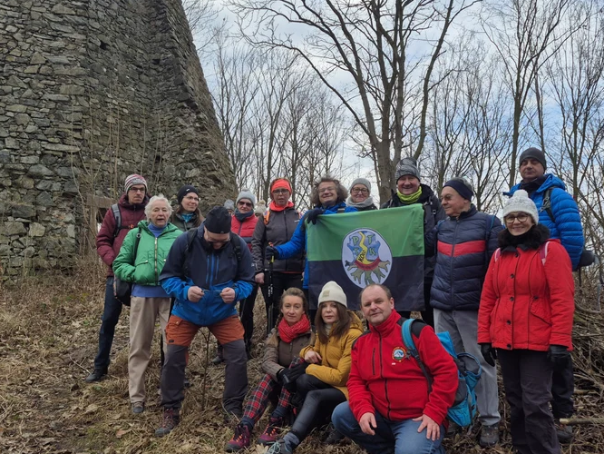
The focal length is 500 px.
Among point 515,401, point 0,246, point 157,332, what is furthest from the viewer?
point 0,246

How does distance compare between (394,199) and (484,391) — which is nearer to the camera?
(484,391)

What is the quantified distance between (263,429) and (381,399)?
1371 millimetres

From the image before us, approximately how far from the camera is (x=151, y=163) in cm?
1208

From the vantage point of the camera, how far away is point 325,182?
5698 mm

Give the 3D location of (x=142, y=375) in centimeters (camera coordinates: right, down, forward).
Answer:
(-158, 148, 495)

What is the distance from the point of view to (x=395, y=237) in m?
5.16

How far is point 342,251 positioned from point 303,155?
739 inches

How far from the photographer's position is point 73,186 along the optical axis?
33.8 feet

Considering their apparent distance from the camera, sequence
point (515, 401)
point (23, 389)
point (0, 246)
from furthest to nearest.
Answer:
1. point (0, 246)
2. point (23, 389)
3. point (515, 401)

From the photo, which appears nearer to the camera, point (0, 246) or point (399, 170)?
point (399, 170)

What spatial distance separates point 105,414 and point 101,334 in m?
1.04

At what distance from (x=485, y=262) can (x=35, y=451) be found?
13.9 ft

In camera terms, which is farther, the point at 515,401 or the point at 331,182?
the point at 331,182

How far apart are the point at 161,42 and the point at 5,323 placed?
323 inches

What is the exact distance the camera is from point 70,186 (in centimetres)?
1028

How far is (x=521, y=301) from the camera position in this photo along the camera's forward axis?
344cm

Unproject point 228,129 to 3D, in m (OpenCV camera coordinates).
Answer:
(-3.58, -4.72, 24.20)

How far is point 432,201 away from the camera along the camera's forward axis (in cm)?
499

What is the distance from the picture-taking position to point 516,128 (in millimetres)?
15837

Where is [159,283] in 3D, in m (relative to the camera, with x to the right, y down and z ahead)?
(-1.41, 0.56, 4.93)

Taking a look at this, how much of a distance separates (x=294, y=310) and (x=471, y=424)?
5.81ft

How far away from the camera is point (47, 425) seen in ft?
15.8
